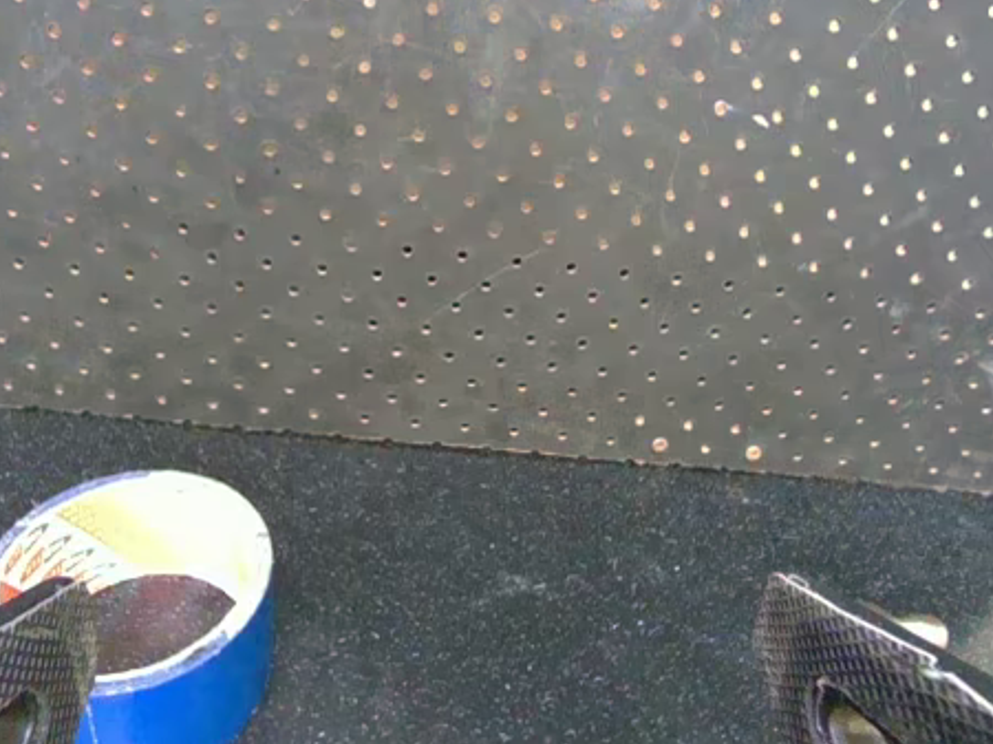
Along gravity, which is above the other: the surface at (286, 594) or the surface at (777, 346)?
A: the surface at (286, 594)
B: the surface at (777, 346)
B

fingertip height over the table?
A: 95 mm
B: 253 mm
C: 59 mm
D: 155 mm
D

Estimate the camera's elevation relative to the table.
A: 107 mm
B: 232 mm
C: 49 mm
B

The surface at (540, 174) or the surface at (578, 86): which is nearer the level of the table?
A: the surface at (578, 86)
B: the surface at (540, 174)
B

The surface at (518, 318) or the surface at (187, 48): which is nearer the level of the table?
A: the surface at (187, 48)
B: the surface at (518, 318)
B

